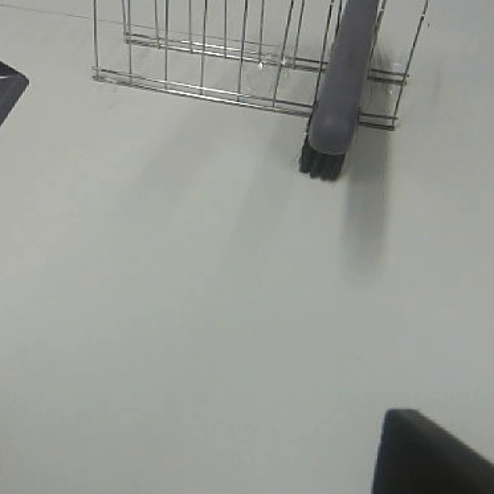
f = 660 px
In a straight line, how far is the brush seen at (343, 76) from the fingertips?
Straight-line range from the fingertips to the brush seen at (343, 76): 40.8 centimeters.
